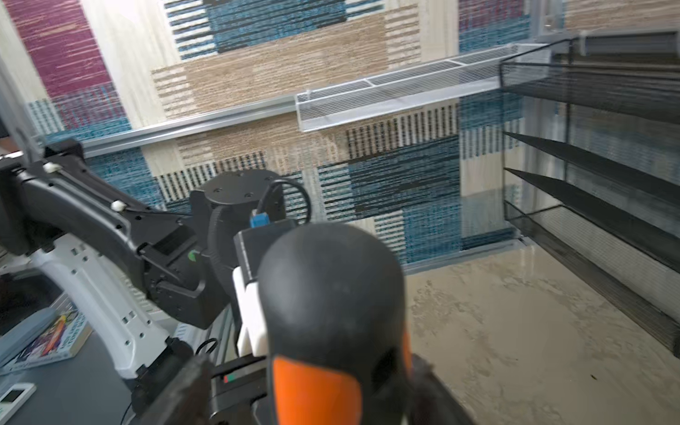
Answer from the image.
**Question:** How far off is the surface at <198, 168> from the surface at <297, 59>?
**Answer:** 0.30m

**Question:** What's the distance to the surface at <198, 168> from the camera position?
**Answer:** 0.65m

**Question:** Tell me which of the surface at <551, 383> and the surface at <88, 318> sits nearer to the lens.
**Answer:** the surface at <88, 318>

